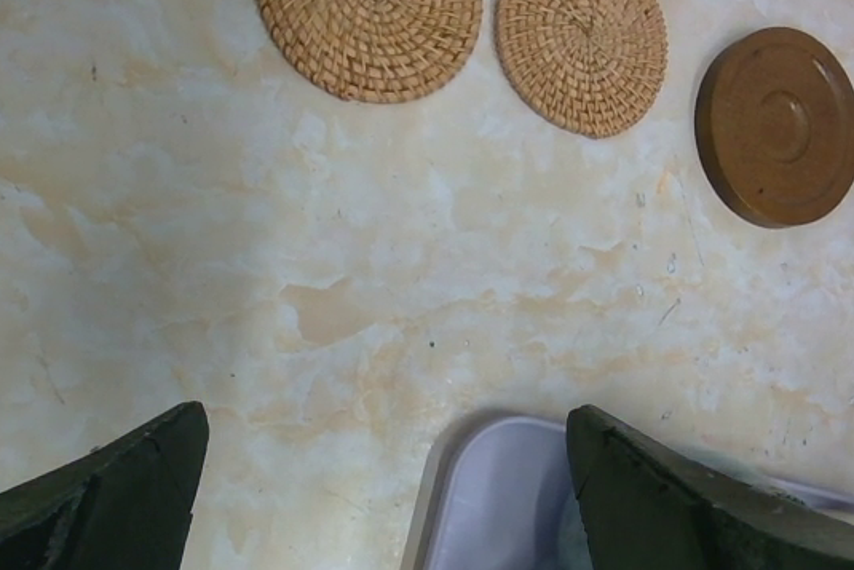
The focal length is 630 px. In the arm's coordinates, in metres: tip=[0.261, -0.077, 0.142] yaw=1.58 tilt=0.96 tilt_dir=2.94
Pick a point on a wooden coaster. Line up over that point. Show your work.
Wooden coaster: at (778, 115)
Going straight down, the gripper lands at: (305, 402)
Gap right in the picture ≈ 0.259 m
Gap up in the picture ≈ 0.155 m
Picture right, in the arm's axes = (cos(yaw), sin(yaw)) = (cos(1.58), sin(1.58)) = (-0.009, 1.000)
Picture up, in the arm's axes = (-sin(yaw), cos(yaw)) = (-1.000, -0.009)
Move = gap right × picture right + gap up × picture up = 0.259 × (-0.009, 1.000) + 0.155 × (-1.000, -0.009) = (-0.157, 0.258) m
New position = tip + move = (0.261, -0.077) + (-0.157, 0.258) = (0.104, 0.181) m
Length of the move = √((-0.157)² + 0.258²) = 0.302 m
Lined up before moving (within 0.02 m)? 0.302 ≥ 0.02, so no
